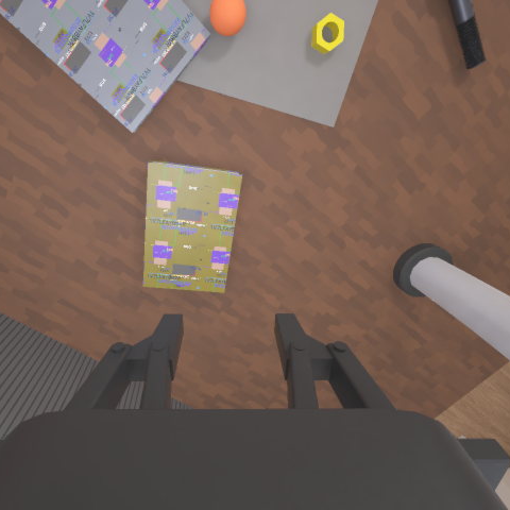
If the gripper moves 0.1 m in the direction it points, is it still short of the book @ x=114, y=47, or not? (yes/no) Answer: Yes.
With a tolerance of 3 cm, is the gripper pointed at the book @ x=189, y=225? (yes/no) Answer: No.
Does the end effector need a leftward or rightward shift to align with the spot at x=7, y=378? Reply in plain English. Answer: Relative to the gripper, the spot at x=7, y=378 is on the left.
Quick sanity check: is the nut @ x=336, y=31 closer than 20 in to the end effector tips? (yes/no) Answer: Yes.
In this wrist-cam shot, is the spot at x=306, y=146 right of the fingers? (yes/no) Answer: Yes.
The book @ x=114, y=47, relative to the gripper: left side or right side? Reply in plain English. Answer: With respect to the fingers, the book @ x=114, y=47 is located on the left.
